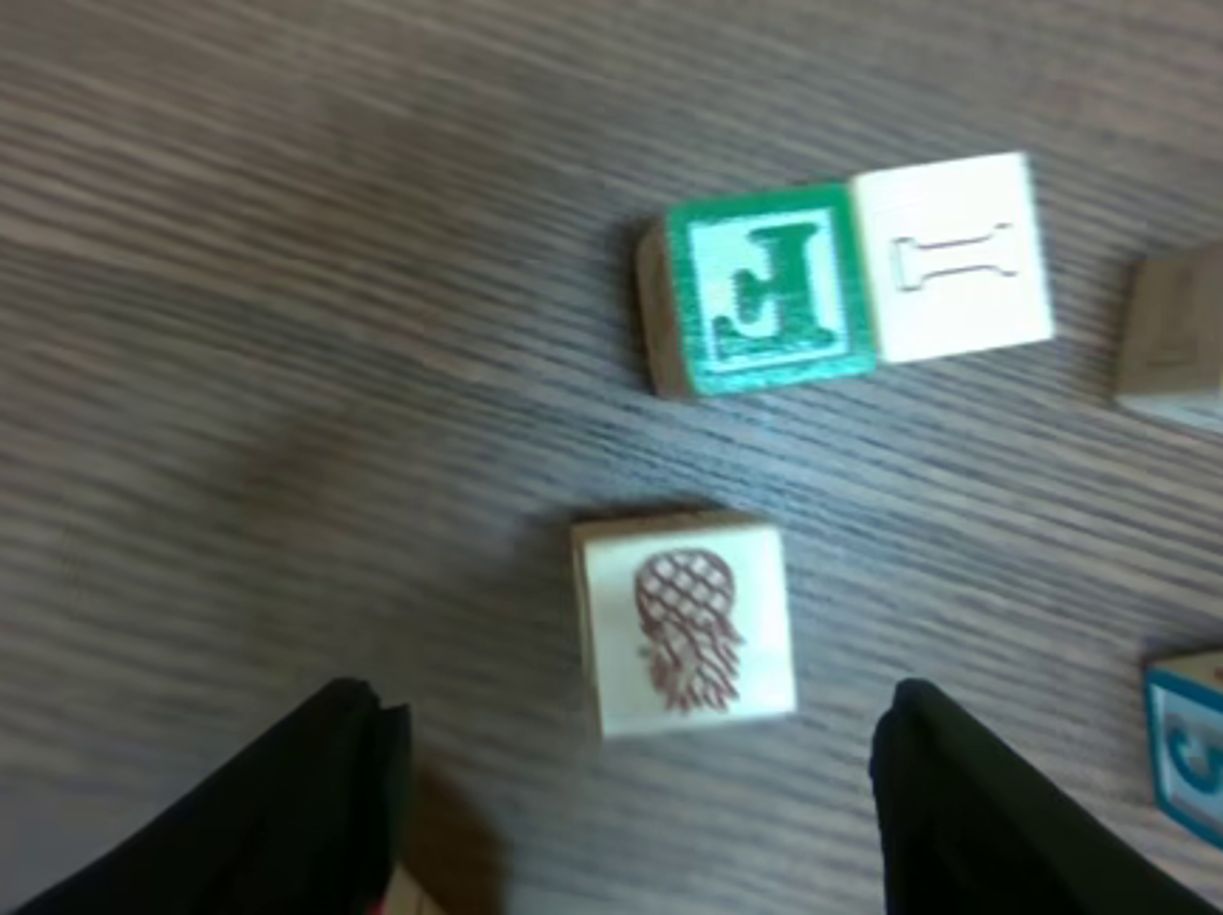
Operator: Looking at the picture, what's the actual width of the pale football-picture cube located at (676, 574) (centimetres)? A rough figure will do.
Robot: 3 centimetres
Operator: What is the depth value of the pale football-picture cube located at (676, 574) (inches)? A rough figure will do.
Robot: 5 inches
